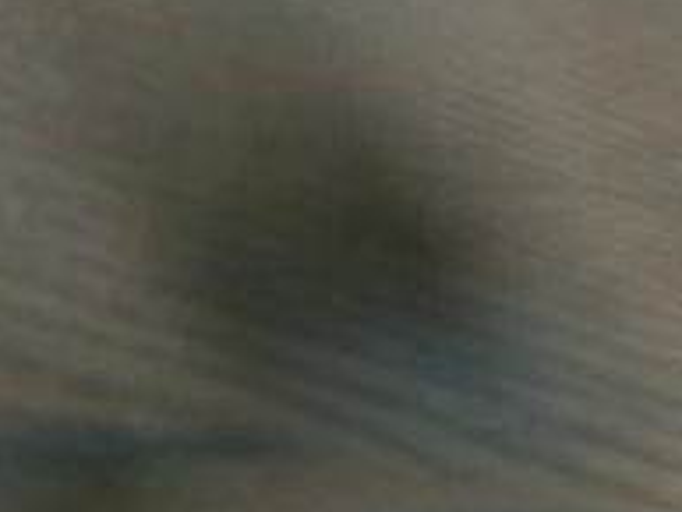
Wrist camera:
point <475, 421> depth from viewpoint: 268 mm.
point <383, 75>–point <666, 1> distance: 93 mm.
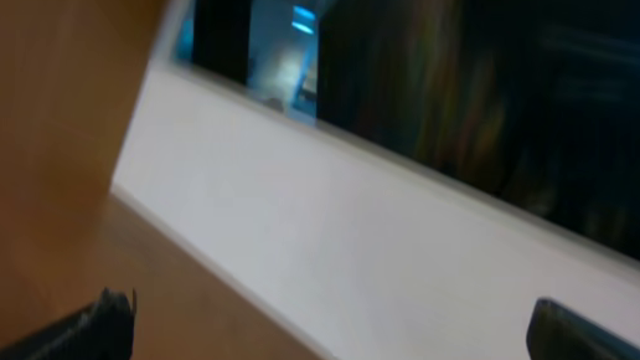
point <246, 200> depth from viewpoint: 844 mm.
point <380, 315>–point <609, 279> distance: 339 mm.
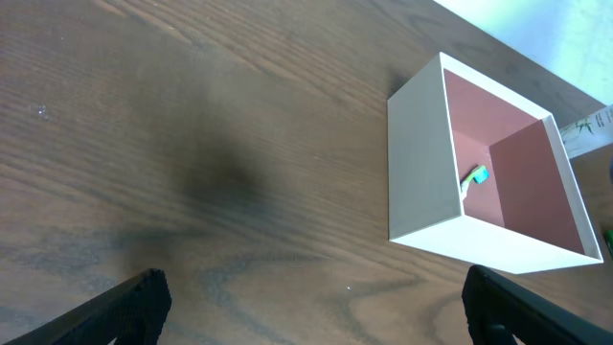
point <556, 276> depth from viewpoint: 416 mm.
point <253, 172>–point <27, 121> distance: 168 mm.
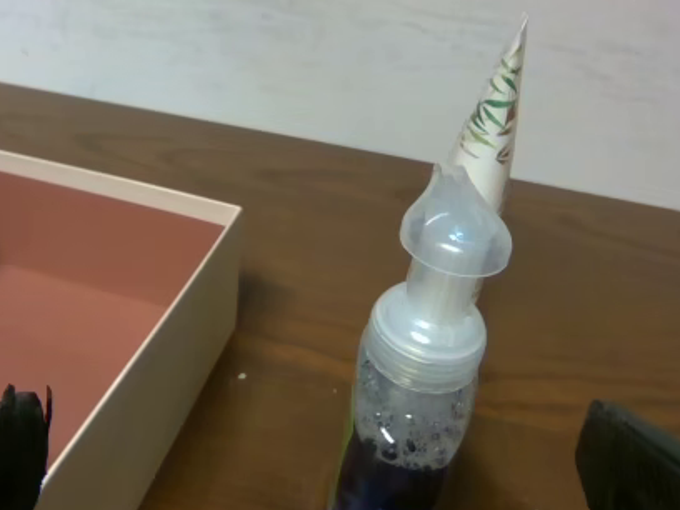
point <282, 239> depth from viewpoint: 445 mm.
point <599, 125>–point <499, 182> distance: 333 mm.
